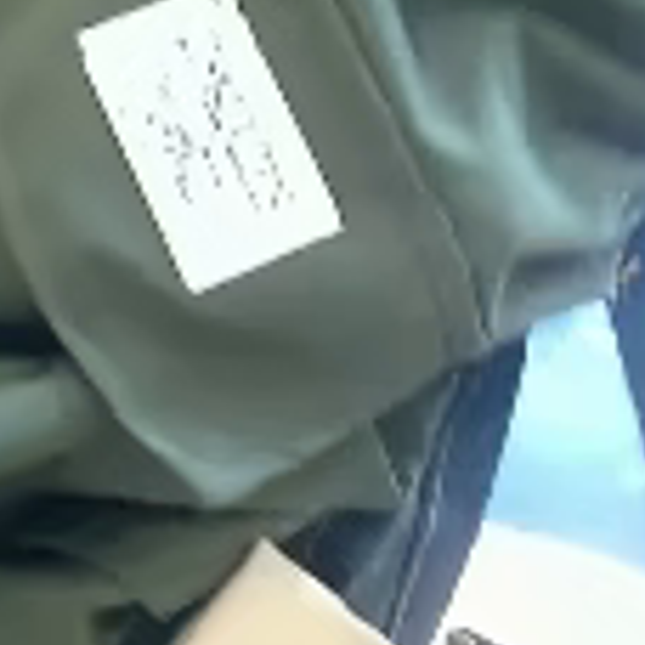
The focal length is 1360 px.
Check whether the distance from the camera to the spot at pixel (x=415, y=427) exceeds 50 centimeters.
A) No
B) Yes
A
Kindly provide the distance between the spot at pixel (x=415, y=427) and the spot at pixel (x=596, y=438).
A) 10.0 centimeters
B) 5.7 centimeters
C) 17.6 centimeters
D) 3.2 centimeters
A
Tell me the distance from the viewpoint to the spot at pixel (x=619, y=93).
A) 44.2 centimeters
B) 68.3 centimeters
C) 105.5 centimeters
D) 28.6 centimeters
D
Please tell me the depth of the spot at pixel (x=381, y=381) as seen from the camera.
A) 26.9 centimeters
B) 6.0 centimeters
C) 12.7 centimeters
A
